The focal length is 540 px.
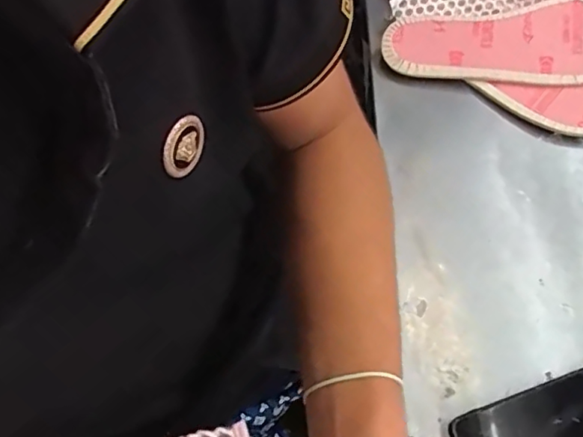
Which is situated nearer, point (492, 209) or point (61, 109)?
point (61, 109)

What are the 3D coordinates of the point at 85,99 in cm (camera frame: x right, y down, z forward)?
(-5.4, -3.2, 16.3)

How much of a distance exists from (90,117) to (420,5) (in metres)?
0.442

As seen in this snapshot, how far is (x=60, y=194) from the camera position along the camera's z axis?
18.7cm

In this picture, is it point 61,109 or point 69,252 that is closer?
point 61,109

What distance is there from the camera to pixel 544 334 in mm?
396

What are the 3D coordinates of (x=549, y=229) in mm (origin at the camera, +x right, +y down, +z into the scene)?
(221, 9, 435)

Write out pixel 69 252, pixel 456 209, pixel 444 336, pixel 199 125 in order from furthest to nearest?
pixel 456 209
pixel 444 336
pixel 199 125
pixel 69 252

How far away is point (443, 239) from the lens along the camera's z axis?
0.449 meters

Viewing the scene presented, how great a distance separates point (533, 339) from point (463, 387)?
67 millimetres

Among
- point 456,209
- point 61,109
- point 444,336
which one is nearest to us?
point 61,109

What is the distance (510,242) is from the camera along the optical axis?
0.435 metres

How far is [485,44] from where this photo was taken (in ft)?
1.614

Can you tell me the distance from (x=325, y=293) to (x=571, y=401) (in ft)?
0.701

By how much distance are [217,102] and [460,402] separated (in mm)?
279

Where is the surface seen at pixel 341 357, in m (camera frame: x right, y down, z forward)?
(0.028, 0.074, 0.285)

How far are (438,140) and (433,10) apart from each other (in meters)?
0.133

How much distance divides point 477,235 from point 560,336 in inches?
4.18

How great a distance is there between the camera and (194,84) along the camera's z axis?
0.825 ft

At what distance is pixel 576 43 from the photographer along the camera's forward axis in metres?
0.479

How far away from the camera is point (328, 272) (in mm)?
313

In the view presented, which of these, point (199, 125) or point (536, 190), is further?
point (536, 190)

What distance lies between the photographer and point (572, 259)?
420 mm
